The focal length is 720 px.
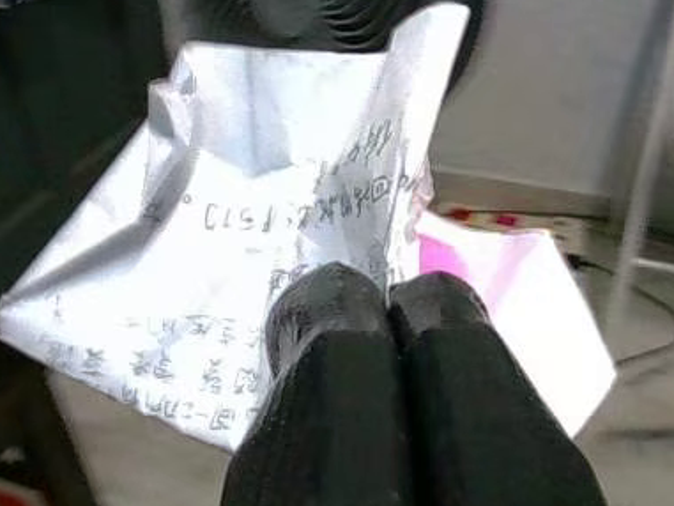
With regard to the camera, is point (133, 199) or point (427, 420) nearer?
point (427, 420)

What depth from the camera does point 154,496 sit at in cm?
96.0

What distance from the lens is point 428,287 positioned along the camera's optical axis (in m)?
0.097

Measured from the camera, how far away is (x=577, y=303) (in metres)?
0.139

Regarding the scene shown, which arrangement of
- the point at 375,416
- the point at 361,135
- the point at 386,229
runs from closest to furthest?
the point at 375,416, the point at 386,229, the point at 361,135

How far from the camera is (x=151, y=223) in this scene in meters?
0.134

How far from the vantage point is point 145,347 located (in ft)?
0.417

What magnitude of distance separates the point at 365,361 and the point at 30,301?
0.259 feet

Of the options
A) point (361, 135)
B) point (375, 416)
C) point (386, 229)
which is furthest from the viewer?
point (361, 135)

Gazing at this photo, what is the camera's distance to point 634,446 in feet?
3.168

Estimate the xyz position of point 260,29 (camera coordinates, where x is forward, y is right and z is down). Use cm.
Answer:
(56.5, -6.0, -17.3)

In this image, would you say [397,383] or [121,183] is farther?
[121,183]

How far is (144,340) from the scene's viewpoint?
128mm

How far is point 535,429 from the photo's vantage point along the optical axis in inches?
2.57

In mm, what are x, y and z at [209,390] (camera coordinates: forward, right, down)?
(124, -22, 24)

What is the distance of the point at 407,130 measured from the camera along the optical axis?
0.359 feet

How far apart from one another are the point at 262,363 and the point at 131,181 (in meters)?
0.043

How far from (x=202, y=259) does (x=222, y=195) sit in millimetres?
13

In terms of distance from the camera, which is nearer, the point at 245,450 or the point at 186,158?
the point at 245,450

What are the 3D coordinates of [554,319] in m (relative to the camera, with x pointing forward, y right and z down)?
(0.137, 0.041, 0.013)

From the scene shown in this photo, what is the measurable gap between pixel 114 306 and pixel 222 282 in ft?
0.065

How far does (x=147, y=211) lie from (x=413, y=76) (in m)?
0.057

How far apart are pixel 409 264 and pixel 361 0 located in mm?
440
